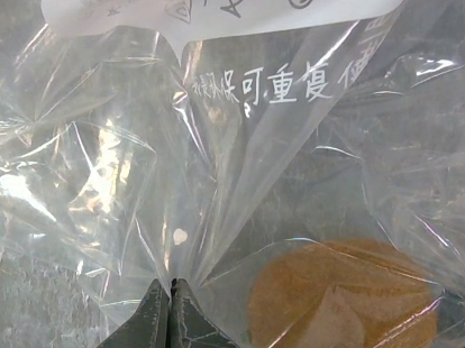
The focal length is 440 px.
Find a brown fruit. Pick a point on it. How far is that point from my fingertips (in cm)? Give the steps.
Where the fingertips would meet: pixel (169, 284), depth: about 14.9 cm
Brown fruit: pixel (336, 303), depth: about 17.5 cm
Ahead = object depth - fingertip depth = 17.5 - 14.9 = 2.6 cm
Right of the fingertips: about 6.6 cm
Down from the fingertips: about 1.1 cm
Distance = sqrt(ahead^2 + right^2 + down^2) = sqrt(2.6^2 + 6.6^2 + 1.1^2) = 7.2 cm
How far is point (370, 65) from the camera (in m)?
0.17
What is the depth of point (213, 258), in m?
0.19
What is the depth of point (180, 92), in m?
0.18
